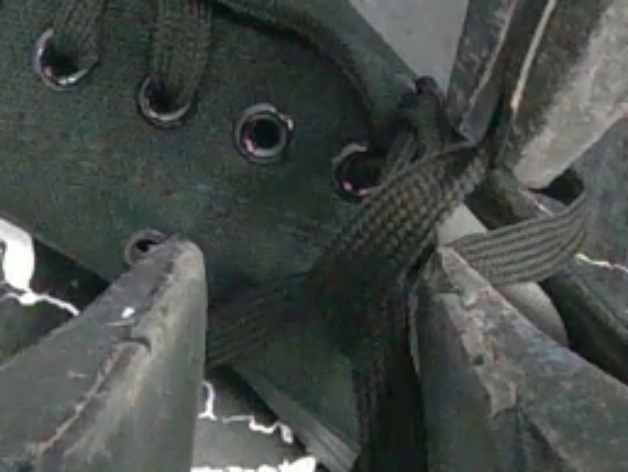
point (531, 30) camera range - 10.8 centimetres.
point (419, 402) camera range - 13.9 centimetres.
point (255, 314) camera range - 17.8 centimetres.
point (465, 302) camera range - 12.1 centimetres.
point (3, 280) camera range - 19.9 centimetres.
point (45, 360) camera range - 10.2 centimetres.
